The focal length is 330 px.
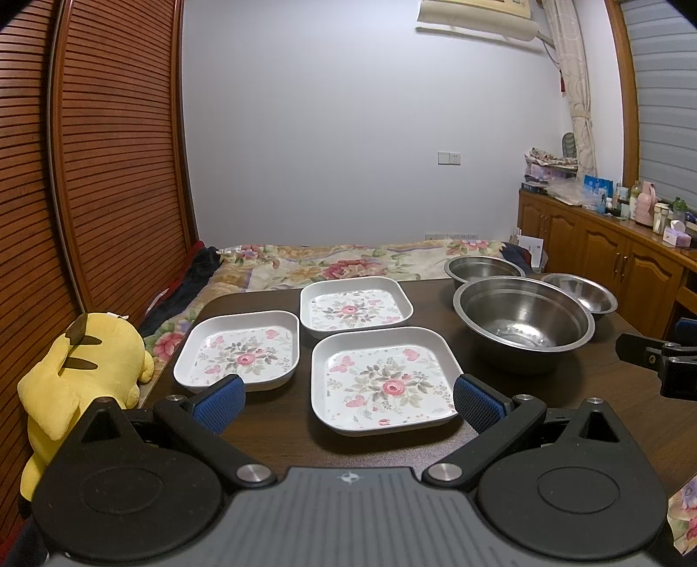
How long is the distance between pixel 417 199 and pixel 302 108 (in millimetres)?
1060

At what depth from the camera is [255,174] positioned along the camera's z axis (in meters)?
2.124

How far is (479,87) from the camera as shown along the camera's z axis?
186.0cm

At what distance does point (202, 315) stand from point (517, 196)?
8.109 feet

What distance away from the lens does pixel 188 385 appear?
31.2 cm

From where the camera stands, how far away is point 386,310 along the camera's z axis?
0.471 meters

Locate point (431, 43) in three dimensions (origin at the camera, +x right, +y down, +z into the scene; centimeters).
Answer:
(56.3, -187.6, 171.8)

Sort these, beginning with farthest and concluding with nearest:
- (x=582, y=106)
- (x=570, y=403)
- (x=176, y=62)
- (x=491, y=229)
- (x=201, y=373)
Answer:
(x=491, y=229) → (x=582, y=106) → (x=176, y=62) → (x=201, y=373) → (x=570, y=403)

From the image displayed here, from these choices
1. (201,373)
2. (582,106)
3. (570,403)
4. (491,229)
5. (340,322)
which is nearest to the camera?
(570,403)

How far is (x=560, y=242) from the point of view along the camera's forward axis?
1748 mm

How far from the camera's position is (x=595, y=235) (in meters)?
1.388

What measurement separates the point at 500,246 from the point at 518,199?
105.2cm

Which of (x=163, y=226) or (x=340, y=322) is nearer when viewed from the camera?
(x=340, y=322)

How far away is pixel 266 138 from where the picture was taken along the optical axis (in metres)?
2.010

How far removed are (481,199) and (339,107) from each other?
124.3cm

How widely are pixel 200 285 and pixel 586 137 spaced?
252.7cm

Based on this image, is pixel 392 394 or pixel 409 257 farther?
pixel 409 257

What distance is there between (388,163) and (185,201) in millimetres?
1429

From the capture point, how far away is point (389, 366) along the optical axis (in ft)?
1.163

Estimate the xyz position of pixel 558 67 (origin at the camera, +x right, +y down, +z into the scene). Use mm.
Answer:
(1668, -1919, 1686)

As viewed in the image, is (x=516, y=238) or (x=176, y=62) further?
(x=516, y=238)

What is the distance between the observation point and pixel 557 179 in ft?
5.784

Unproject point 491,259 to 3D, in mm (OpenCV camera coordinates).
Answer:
(246, -80, 537)
